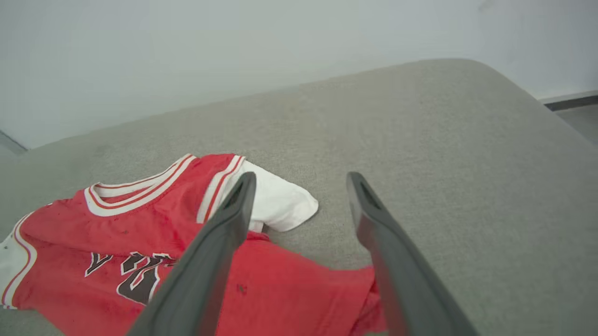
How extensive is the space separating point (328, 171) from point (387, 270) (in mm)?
197

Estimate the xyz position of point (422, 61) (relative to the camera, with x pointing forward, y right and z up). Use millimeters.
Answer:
(425, 237, 197)

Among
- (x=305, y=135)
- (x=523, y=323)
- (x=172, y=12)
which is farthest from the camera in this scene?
(x=172, y=12)

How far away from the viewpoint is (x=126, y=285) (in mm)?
202

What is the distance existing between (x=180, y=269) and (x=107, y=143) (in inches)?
19.14

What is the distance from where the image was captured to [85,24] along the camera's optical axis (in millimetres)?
472

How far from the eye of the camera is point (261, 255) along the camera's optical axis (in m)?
0.182

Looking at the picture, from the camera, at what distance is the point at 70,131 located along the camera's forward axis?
0.673 metres

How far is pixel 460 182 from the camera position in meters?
0.228

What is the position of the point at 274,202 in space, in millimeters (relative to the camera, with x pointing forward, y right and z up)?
(230, -23, -38)

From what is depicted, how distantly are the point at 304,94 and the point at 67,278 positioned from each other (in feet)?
1.276

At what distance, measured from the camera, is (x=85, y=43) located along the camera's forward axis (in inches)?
19.67

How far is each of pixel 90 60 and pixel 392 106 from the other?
0.691 metres

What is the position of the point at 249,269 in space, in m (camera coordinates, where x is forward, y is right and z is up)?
(0.176, -0.038, -0.082)

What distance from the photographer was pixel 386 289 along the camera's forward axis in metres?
0.067

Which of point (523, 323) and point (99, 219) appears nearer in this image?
point (523, 323)

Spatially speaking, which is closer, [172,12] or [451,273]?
[451,273]

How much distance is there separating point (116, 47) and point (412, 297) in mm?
710

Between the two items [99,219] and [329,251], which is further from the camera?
[99,219]

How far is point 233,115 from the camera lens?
0.386 meters

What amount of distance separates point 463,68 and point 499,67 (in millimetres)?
322

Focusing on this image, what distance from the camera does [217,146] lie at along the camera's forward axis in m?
0.331

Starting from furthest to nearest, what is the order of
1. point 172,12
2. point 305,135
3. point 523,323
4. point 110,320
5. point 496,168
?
point 172,12 → point 305,135 → point 496,168 → point 110,320 → point 523,323
